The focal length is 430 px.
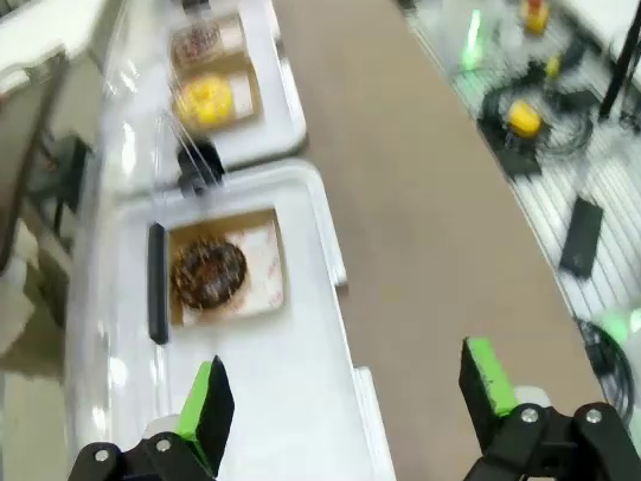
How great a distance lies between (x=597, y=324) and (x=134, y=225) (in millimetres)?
626

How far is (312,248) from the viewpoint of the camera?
50.4 centimetres

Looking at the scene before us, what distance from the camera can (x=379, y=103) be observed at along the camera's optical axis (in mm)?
622

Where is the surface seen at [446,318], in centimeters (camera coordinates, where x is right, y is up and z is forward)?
(13.8, -8.5, 45.3)

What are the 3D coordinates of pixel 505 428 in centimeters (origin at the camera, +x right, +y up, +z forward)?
(4.6, -4.7, 9.4)

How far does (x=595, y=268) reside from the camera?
602 mm

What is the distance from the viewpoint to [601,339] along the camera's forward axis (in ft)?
1.72

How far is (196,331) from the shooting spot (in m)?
0.47

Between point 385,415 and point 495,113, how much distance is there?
0.62 m

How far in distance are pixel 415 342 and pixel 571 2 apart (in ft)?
3.24

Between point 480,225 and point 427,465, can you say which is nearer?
point 427,465

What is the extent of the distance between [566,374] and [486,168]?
0.29m

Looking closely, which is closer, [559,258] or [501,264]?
[501,264]

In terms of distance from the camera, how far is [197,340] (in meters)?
0.47

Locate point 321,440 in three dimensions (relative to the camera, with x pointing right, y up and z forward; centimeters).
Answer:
(0.2, -19.8, 39.6)

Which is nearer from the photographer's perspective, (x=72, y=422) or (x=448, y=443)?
(x=72, y=422)

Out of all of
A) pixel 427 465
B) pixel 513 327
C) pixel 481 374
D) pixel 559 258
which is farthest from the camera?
pixel 559 258

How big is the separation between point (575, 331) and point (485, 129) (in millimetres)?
449

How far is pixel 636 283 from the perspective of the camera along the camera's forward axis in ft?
1.88

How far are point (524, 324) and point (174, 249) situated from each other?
0.42 meters

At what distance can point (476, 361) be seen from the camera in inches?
5.05

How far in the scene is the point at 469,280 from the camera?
0.47m

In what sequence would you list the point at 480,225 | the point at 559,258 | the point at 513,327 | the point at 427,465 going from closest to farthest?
the point at 427,465
the point at 513,327
the point at 480,225
the point at 559,258
